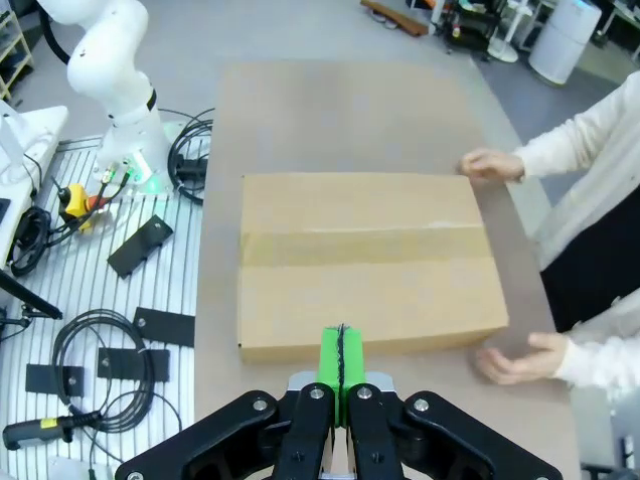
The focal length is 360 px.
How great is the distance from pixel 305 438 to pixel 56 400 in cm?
72.6

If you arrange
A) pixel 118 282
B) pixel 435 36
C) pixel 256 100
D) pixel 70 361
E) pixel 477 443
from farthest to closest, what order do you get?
pixel 435 36 > pixel 256 100 > pixel 118 282 > pixel 70 361 > pixel 477 443

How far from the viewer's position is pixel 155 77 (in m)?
2.103

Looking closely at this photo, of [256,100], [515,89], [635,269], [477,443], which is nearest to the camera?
[477,443]

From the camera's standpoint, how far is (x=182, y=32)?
7.915 feet

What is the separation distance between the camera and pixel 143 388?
566 millimetres

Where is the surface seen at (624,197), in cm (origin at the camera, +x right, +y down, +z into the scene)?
(48.7, -7.2, 43.7)

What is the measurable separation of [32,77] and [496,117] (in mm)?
3629

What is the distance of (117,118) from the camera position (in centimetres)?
62.8

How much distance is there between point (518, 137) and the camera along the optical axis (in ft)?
6.868

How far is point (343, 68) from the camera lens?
32.88 inches

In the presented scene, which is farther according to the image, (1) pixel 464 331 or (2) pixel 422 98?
(2) pixel 422 98

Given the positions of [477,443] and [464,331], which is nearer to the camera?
[477,443]

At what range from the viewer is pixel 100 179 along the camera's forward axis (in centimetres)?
76.2

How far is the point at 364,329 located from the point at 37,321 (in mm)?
693

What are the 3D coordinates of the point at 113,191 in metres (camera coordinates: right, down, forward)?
(-0.479, -0.114, 0.751)

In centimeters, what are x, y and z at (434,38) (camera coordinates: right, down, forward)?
(94.2, -167.7, 262.2)

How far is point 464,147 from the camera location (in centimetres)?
72.9

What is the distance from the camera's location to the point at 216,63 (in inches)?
86.65

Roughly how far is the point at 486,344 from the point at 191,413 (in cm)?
51.3

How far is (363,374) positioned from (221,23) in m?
3.072

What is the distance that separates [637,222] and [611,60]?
4905mm
